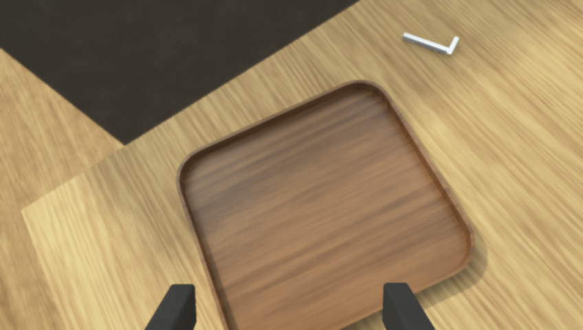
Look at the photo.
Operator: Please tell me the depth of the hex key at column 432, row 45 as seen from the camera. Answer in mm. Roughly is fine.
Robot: 383 millimeters
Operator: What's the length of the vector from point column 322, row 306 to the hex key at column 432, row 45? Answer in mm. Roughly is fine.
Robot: 259 millimeters
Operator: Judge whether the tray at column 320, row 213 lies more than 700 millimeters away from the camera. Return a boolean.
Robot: false
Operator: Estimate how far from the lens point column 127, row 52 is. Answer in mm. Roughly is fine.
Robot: 748 millimeters
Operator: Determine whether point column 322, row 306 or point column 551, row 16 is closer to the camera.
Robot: point column 322, row 306
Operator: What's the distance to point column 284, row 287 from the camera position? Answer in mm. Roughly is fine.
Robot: 323 millimeters
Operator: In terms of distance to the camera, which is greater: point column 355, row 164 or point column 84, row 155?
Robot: point column 84, row 155
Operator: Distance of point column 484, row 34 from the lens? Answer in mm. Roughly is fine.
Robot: 388 millimeters
